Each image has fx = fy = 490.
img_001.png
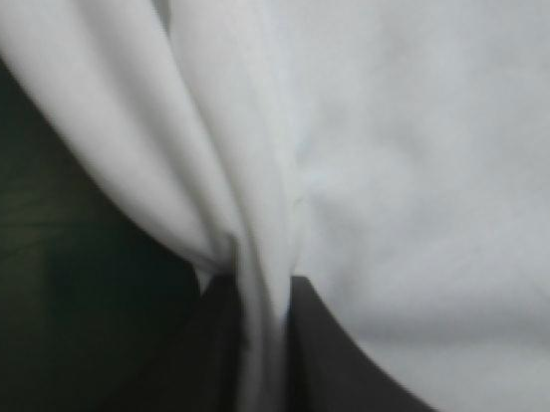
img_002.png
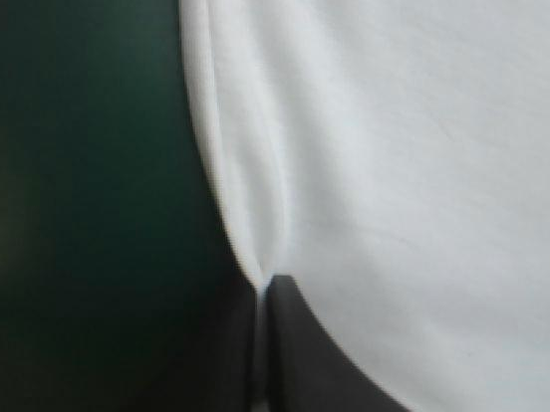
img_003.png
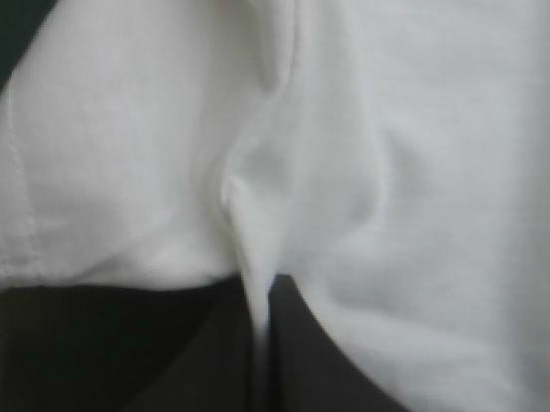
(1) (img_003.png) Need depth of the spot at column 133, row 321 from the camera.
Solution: 0.116 meters
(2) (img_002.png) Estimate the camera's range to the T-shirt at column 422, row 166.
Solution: 0.125 meters
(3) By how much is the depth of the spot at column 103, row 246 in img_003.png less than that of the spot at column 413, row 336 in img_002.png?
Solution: 0.026 meters
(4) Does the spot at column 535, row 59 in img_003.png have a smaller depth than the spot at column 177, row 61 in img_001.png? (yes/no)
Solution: No
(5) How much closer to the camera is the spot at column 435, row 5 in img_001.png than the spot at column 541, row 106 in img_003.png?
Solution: 0.023 meters
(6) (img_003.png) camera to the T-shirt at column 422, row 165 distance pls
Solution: 0.126 meters
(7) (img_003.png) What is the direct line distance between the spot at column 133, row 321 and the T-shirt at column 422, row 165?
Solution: 0.080 meters
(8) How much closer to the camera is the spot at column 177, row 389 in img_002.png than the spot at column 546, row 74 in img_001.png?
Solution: 0.047 meters
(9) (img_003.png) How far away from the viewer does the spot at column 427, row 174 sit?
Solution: 0.126 meters
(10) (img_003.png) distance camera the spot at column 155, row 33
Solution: 0.115 meters
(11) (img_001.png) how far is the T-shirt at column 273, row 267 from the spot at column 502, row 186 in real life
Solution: 0.062 meters
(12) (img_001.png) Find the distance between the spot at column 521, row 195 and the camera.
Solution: 0.125 meters
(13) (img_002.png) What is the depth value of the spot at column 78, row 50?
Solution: 0.103 meters
